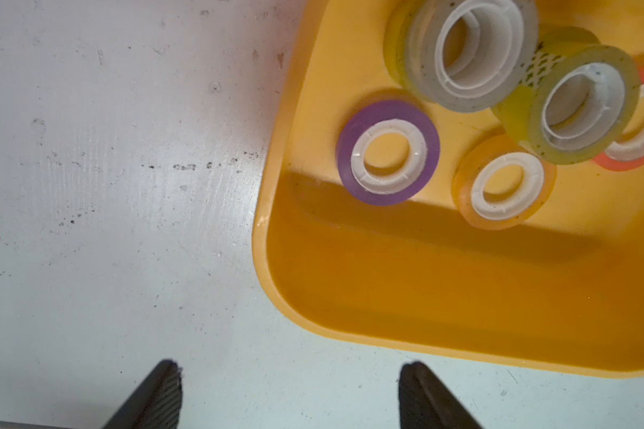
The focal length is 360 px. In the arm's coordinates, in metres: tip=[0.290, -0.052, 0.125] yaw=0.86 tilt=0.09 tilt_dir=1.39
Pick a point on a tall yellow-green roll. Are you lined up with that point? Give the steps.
Tall yellow-green roll: pixel (566, 112)
Where the gripper would land: (276, 260)
Gap right in the picture ≈ 0.135 m
Gap up in the picture ≈ 0.045 m
Picture right, in the arm's axes = (cos(yaw), sin(yaw)) = (cos(0.86), sin(0.86)) = (0.652, 0.758)
Picture up, in the arm's axes = (-sin(yaw), cos(yaw)) = (-0.758, 0.652)
Move = gap right × picture right + gap up × picture up = 0.135 × (0.652, 0.758) + 0.045 × (-0.758, 0.652) = (0.054, 0.132) m
New position = tip + move = (0.290, -0.052) + (0.054, 0.132) = (0.344, 0.080) m
Length of the move = √(0.054² + 0.132²) = 0.143 m
Lined up (within 0.02 m)? 0.143 ≥ 0.02, so no
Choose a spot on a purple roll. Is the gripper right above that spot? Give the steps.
Purple roll: pixel (388, 116)
Where the gripper would land: (276, 260)
Gap right in the picture ≈ 0.058 m
Gap up in the picture ≈ 0.040 m
Picture right, in the arm's axes = (cos(yaw), sin(yaw)) = (cos(0.86), sin(0.86)) = (0.652, 0.758)
Picture up, in the arm's axes = (-sin(yaw), cos(yaw)) = (-0.758, 0.652)
Move = gap right × picture right + gap up × picture up = 0.058 × (0.652, 0.758) + 0.040 × (-0.758, 0.652) = (0.007, 0.070) m
New position = tip + move = (0.290, -0.052) + (0.007, 0.070) = (0.297, 0.018) m
Length of the move = √(0.007² + 0.070²) = 0.070 m
Lined up (within 0.02 m)? 0.070 ≥ 0.02, so no
